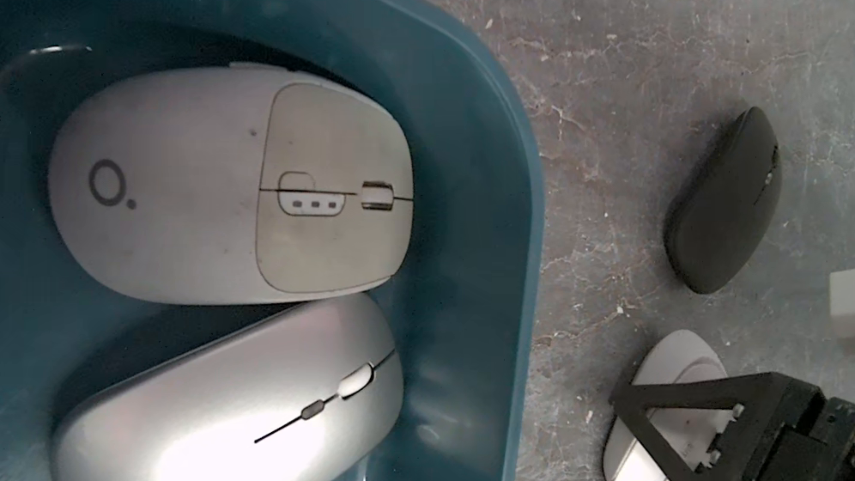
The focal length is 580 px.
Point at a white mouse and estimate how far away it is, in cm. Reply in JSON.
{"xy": [228, 179], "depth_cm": 15.0}
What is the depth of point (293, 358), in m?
0.177
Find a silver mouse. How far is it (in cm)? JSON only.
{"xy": [194, 450], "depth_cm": 16.3}
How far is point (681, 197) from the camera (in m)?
0.323
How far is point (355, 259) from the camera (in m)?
0.181
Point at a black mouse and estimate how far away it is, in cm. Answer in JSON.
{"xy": [720, 214], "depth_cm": 31.0}
